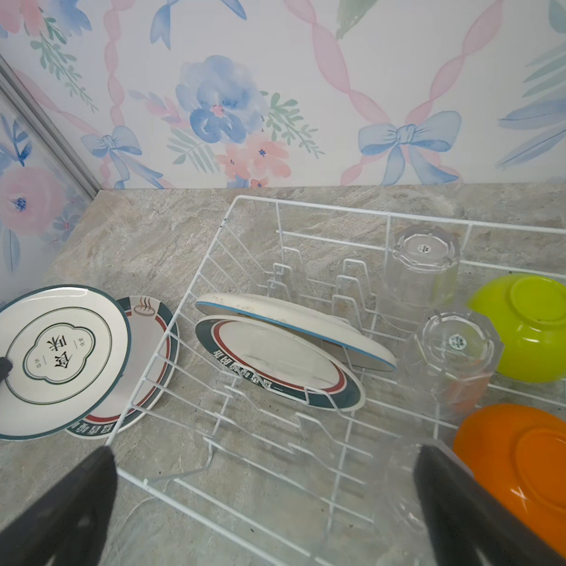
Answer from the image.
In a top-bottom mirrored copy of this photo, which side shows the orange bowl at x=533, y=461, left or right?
right
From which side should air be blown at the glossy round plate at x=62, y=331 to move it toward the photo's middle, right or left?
left
